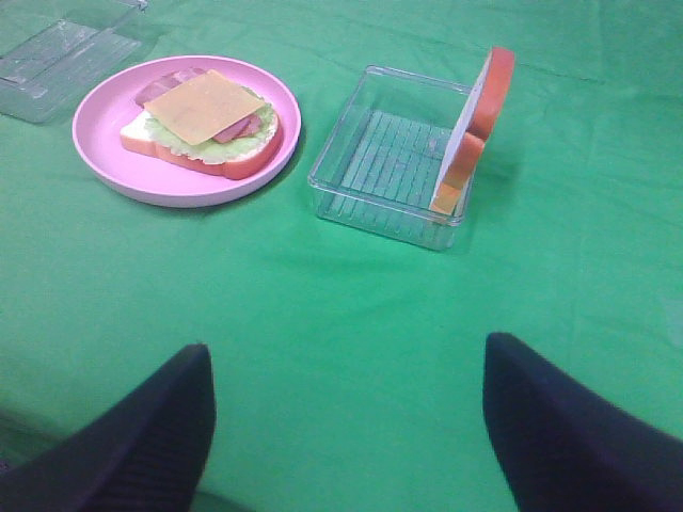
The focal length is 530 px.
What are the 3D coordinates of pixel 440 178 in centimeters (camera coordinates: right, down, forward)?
(8.7, -5.1, 47.0)

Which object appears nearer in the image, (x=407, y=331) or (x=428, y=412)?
(x=428, y=412)

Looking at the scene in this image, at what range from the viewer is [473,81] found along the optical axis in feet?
2.071

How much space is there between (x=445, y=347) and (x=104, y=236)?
28.7 cm

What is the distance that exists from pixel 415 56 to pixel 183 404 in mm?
628

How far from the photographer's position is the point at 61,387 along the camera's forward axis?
14.00 inches

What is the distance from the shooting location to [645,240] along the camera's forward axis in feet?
1.582

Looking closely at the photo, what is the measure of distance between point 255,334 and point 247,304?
0.027 m

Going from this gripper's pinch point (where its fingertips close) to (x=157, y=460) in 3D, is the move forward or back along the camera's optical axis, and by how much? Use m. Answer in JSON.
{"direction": "back", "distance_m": 0.034}

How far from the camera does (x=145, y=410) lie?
0.088 metres

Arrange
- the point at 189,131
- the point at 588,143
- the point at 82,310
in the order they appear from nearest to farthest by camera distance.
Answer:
the point at 82,310, the point at 189,131, the point at 588,143

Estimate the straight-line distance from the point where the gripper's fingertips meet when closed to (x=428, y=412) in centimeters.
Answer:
26.3

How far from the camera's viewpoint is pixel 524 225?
1.586ft

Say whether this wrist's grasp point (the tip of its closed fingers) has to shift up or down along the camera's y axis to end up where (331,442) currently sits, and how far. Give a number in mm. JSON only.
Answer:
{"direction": "down", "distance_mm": 101}

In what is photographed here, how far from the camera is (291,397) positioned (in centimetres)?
36.2

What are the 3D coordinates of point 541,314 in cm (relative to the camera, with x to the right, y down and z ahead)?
(15.7, 6.1, 42.1)

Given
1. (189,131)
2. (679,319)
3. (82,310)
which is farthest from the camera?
(189,131)

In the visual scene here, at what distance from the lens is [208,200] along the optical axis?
45.3cm

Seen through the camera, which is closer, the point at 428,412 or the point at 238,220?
the point at 428,412

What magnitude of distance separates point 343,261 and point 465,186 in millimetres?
127

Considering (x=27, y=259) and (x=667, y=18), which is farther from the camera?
(x=667, y=18)

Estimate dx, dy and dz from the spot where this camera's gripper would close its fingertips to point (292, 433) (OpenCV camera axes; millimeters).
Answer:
(-32, 96, 226)

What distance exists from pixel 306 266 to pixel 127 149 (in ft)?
0.700

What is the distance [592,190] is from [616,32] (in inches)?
13.52

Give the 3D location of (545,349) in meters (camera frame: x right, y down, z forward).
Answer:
(0.152, 0.084, 0.400)

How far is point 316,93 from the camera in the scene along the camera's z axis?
593 mm

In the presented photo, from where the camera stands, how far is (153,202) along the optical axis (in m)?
0.452
